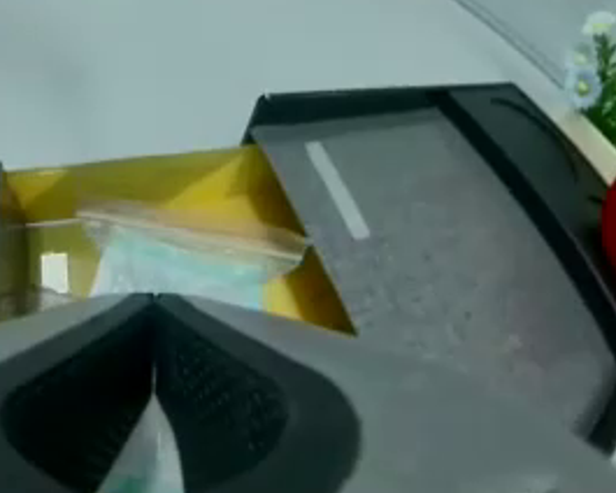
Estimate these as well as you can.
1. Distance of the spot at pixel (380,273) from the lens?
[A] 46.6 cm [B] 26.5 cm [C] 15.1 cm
[C] 15.1 cm
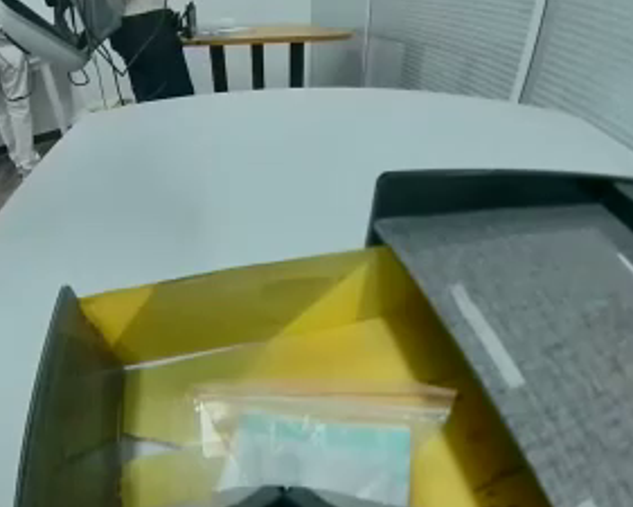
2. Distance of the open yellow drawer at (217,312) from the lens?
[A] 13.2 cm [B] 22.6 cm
[A] 13.2 cm
